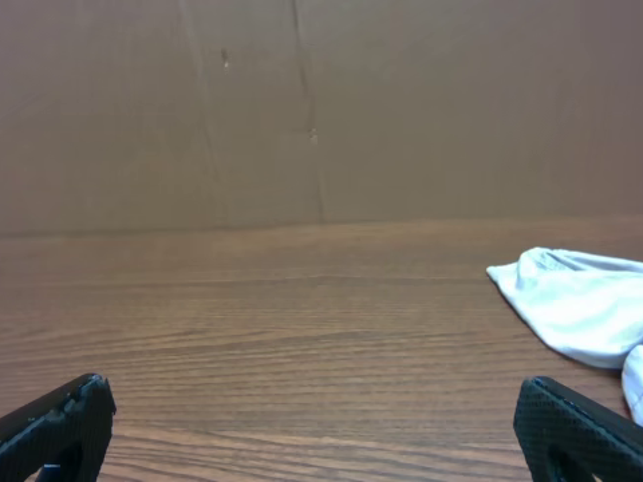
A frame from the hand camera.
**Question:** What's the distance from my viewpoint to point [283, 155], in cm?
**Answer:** Close to 61 cm.

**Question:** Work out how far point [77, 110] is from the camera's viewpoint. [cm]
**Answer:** Depth: 62 cm.

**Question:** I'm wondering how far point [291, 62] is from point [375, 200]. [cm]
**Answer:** I get 22 cm.

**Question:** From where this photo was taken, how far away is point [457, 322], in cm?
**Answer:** Around 41 cm.

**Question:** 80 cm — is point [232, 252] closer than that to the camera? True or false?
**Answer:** True

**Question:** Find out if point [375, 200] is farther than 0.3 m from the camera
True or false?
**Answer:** True

